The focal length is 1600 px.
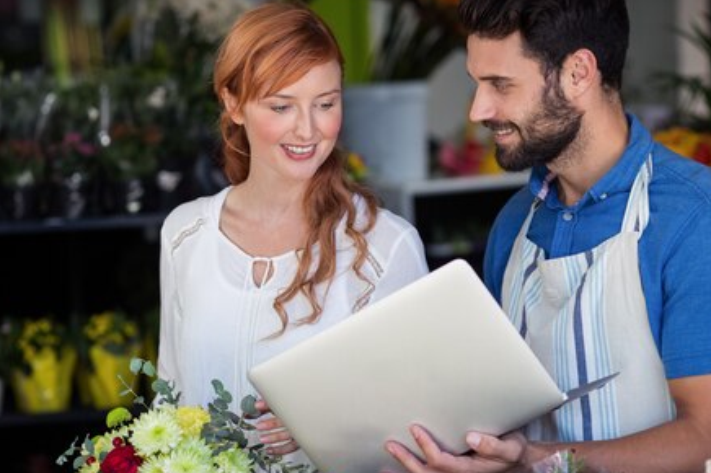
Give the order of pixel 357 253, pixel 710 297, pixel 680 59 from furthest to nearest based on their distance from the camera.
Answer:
pixel 680 59, pixel 357 253, pixel 710 297

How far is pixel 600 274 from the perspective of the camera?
7.81 feet

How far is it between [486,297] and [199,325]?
0.80 meters

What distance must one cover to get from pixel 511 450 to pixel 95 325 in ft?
8.57

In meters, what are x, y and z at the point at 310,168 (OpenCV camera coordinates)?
(-0.07, -0.11, 2.60)

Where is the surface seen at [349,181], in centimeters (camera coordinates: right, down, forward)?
(-1, -9, 274)

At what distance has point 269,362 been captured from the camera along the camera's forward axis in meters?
2.06

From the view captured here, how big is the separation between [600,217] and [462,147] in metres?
3.81

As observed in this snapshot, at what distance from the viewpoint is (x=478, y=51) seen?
242 centimetres

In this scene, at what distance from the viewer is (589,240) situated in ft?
8.02

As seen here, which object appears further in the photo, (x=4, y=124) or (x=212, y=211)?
(x=4, y=124)

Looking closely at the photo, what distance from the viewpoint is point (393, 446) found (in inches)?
85.7

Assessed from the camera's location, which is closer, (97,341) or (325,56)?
(325,56)

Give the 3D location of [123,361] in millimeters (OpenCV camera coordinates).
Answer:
(-664, 357, 4571)

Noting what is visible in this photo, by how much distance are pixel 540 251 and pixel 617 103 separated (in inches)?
10.4

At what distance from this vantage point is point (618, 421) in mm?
2375

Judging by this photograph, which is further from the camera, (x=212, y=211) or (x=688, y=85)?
(x=688, y=85)

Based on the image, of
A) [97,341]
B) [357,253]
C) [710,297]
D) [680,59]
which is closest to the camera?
[710,297]

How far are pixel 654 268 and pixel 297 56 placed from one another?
0.66 meters

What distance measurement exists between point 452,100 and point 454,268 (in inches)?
321

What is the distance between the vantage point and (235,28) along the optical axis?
8.57ft

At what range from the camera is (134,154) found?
4584 mm

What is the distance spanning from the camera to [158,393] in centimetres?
225
